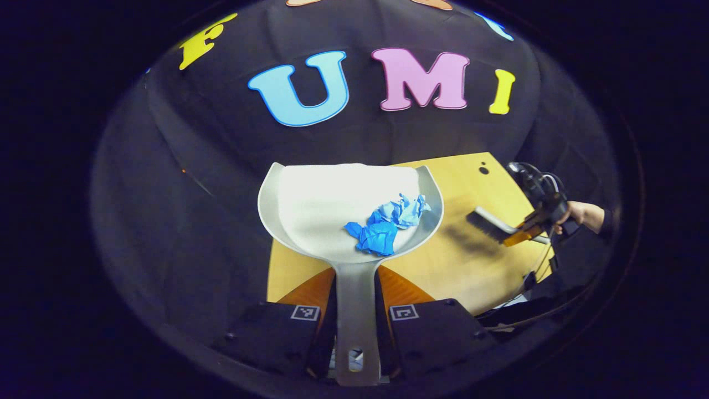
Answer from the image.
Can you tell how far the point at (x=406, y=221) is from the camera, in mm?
156 mm.
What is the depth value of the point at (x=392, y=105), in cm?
43.3 cm.
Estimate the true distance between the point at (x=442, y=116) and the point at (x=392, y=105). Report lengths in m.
0.174 m.
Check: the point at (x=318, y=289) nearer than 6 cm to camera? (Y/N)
N.
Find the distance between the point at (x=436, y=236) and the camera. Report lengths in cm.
46.0 cm.
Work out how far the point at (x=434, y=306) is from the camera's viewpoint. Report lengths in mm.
68 mm.
